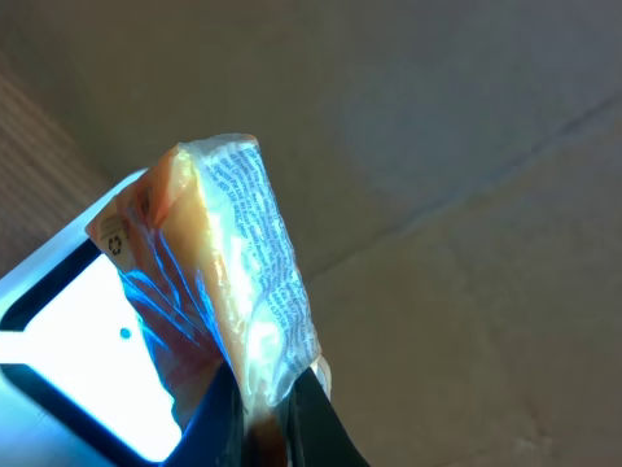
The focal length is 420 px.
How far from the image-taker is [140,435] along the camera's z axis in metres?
0.119

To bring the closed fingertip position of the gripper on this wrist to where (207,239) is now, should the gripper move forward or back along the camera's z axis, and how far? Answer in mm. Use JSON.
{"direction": "back", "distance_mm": 20}

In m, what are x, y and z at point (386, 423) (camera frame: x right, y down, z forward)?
(0.047, 0.120, 0.269)

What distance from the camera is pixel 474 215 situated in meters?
0.204

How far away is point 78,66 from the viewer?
24.3 cm

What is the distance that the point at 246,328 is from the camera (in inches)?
3.00

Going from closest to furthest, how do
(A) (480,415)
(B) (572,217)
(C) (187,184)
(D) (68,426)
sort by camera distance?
(C) (187,184) < (D) (68,426) < (B) (572,217) < (A) (480,415)

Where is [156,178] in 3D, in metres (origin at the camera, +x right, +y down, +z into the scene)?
(-0.029, -0.010, 0.077)

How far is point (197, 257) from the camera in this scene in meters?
0.074

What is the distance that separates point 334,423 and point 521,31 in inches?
6.69

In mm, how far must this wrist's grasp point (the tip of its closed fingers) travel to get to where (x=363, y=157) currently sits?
140

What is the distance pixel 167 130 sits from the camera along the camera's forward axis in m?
0.239

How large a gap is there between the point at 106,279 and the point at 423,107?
0.149 m

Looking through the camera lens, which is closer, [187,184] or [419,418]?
[187,184]

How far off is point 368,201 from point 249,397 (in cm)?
15.6

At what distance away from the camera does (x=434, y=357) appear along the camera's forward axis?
24.0cm

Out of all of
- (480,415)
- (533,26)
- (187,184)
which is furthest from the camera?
(480,415)

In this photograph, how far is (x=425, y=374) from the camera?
0.808 feet

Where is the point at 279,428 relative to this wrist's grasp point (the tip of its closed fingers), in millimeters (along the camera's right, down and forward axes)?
(2, 1, -18)

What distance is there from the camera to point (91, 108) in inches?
9.88

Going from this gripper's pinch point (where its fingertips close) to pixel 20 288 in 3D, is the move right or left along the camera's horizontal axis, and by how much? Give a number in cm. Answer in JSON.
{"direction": "left", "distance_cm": 7.4}

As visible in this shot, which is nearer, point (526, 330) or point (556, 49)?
point (556, 49)

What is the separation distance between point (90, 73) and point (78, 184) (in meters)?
0.072

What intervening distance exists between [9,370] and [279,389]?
3.04 inches

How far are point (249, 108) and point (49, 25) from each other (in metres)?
0.139

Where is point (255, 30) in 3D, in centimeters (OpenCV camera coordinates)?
(-2.7, -9.9, 20.4)

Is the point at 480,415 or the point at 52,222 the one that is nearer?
the point at 52,222
